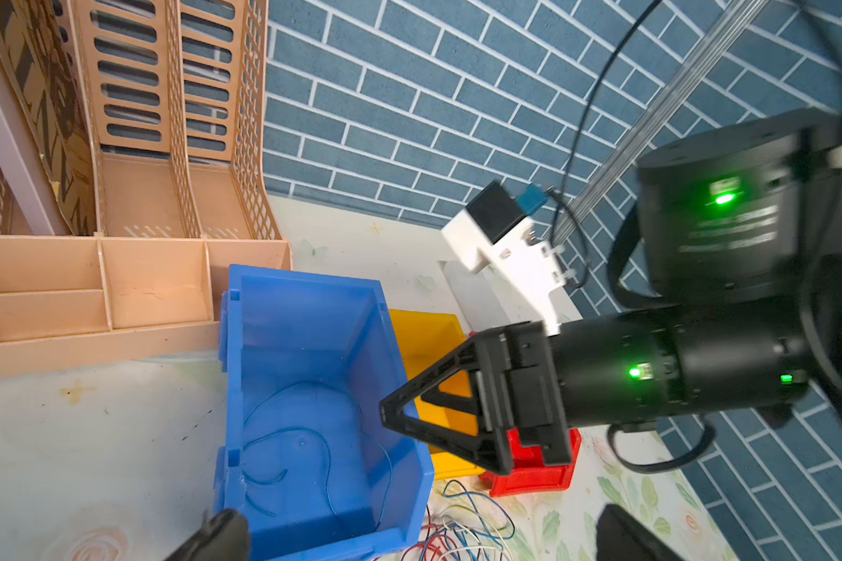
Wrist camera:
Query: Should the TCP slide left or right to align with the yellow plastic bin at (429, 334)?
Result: right
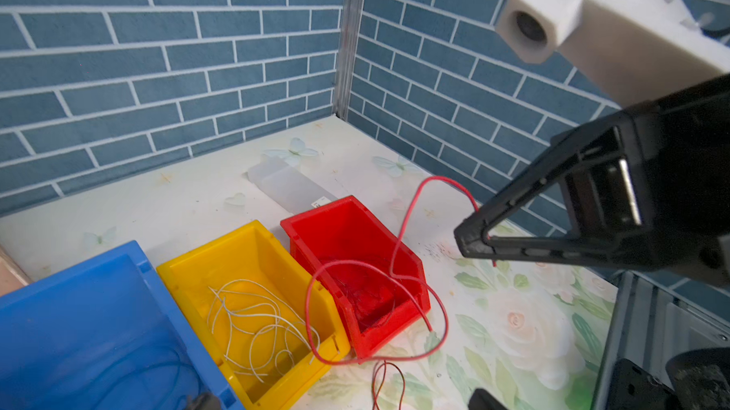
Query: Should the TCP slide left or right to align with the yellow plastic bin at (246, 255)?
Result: left
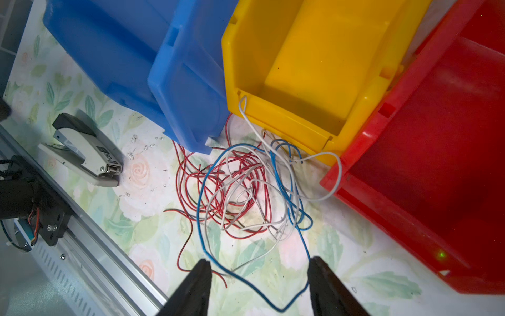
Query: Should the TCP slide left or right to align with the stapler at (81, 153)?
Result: left
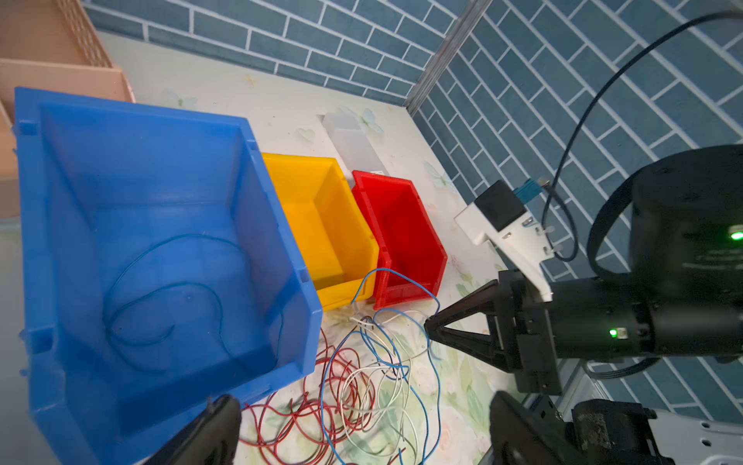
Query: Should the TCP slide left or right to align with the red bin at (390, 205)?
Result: right
